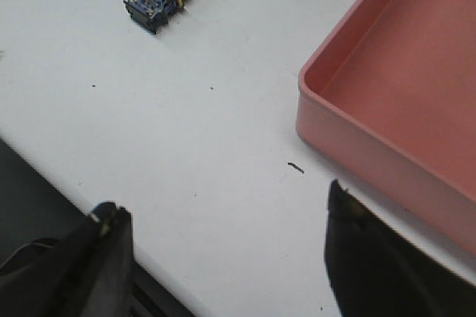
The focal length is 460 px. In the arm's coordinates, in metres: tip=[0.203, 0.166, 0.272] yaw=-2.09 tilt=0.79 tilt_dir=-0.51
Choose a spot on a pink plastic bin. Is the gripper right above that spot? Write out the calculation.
Pink plastic bin: pixel (410, 101)
Spot straight below the gripper: (231, 293)
Error right in the picture ≈ 0.157 m
Error up in the picture ≈ 0.150 m
Picture right, in the arm's axes = (cos(yaw), sin(yaw)) = (cos(-2.09), sin(-2.09)) = (-0.496, -0.868)
Picture up, in the arm's axes = (-sin(yaw), cos(yaw)) = (0.868, -0.496)
Move = error right * picture right + error up * picture up = 0.157 * (-0.496, -0.868) + 0.150 * (0.868, -0.496) = (0.052, -0.211) m
Goal = tip + move = (0.203, 0.166) + (0.052, -0.211) = (0.255, -0.045) m
Distance to move = sqrt(0.052^2 + (-0.211)^2) = 0.217 m
Lined up (within 0.02 m)? 0.217 >= 0.02, so no
